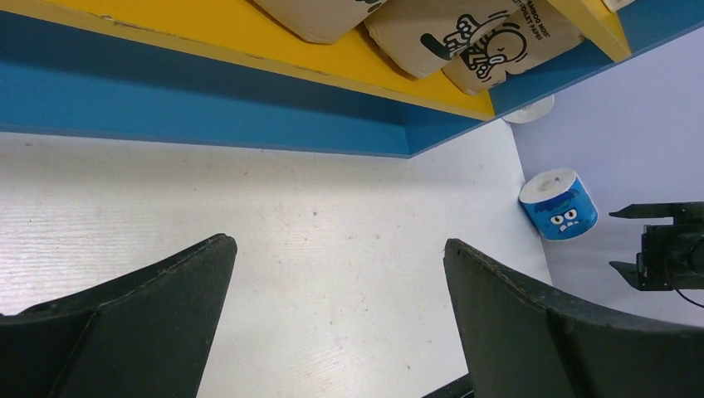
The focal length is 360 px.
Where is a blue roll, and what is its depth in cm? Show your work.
Location: (555, 201)
Opposite edges: (540, 173), (576, 236)
Apparent span = √((576 − 540)² + (236 − 173)²) = 73 px
Actual span ≈ 13.9 cm
Distance from the camera = focal length × actual span ÷ apparent span = 360 × 13.9 ÷ 73 = 68.5 cm
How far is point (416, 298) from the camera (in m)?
0.458
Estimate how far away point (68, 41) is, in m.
0.269
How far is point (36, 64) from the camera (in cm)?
25.3
